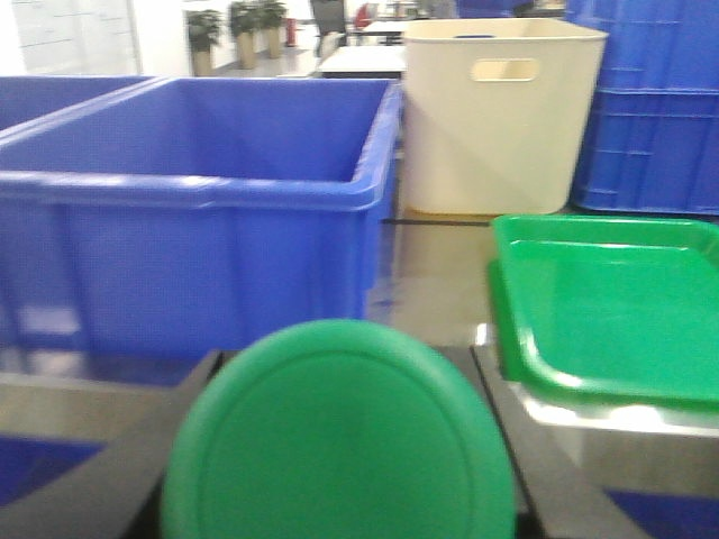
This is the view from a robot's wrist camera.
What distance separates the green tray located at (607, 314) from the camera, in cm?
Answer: Close to 52.3 centimetres.
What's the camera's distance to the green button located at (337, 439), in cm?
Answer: Its depth is about 7.5 centimetres.
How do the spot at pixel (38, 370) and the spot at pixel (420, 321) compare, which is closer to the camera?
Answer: Pretty sure it's the spot at pixel (38, 370).
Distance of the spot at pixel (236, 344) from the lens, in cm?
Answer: About 43.2 centimetres.
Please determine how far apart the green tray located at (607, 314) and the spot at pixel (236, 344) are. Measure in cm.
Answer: The distance is about 34.3 centimetres.
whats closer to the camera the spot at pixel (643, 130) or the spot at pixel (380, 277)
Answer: The spot at pixel (380, 277), by the look of it.
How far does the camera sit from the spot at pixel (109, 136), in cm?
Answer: 63.6 centimetres or so.
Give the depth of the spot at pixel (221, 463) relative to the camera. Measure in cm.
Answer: I'd estimate 7.4 centimetres.
